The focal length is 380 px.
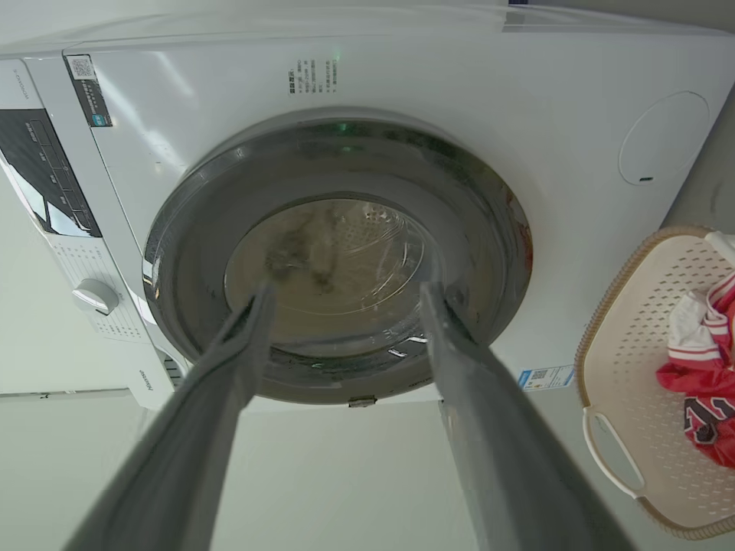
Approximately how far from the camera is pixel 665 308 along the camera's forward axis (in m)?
0.499

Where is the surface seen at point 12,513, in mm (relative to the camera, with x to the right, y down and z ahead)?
(-1139, 768, 1108)

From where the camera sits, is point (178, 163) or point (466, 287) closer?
point (178, 163)

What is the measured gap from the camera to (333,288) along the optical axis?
59.0 centimetres

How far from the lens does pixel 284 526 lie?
121.6 cm

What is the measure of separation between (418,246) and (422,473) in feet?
3.619

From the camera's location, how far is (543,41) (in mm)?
371

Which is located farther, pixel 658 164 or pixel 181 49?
pixel 658 164

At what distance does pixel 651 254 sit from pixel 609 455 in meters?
0.255

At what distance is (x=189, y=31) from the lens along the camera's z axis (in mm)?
342

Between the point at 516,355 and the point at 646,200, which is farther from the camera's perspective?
the point at 516,355

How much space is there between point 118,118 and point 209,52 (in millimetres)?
116

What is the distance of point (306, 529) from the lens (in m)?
1.212

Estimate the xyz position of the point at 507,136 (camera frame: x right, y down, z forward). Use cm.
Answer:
(15.3, -15.3, 42.6)

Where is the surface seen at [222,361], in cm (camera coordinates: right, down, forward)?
(-3.3, 1.9, 8.4)

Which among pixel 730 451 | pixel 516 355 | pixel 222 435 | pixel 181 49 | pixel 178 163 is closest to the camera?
pixel 222 435

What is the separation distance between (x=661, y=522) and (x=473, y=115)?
47.9 centimetres

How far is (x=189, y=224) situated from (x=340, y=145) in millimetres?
180

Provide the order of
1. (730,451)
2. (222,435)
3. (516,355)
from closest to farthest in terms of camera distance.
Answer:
(222,435) → (730,451) → (516,355)

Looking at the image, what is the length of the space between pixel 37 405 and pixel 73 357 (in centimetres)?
36.7

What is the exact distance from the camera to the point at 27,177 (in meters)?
0.396

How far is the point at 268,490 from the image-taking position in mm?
1298

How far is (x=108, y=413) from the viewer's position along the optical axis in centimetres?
140.5
